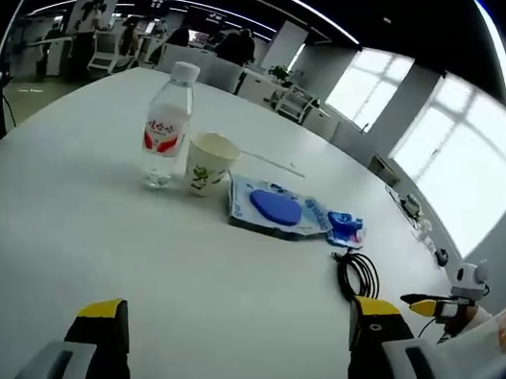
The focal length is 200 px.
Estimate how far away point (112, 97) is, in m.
0.420
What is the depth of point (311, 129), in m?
3.141
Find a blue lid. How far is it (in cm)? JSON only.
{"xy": [277, 207], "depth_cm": 35.4}
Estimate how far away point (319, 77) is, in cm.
412.4
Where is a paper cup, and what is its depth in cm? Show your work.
Location: (212, 153)
Opposite edges: (188, 189), (222, 136)
Apparent size = √((222 - 188)² + (189 - 136)²) = 63 px
Physical size ≈ 9.4 cm
Distance from the camera = focal length · physical size / apparent size = 200 · 9.4 / 63 = 29.8 cm
